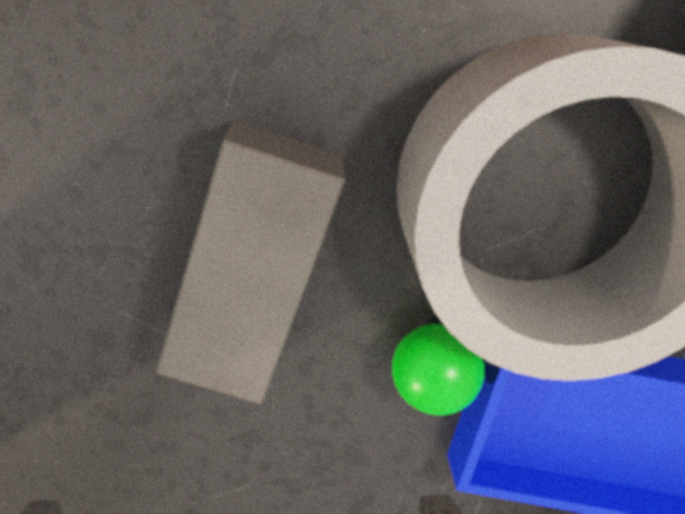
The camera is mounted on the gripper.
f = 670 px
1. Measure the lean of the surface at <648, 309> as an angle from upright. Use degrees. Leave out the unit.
0
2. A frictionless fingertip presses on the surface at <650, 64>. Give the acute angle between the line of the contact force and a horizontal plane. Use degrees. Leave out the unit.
90
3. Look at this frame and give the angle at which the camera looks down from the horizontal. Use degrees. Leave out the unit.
67
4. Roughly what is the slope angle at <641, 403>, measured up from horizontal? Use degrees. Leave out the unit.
0
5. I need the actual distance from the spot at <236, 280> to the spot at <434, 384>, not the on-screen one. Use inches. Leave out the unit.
3.1
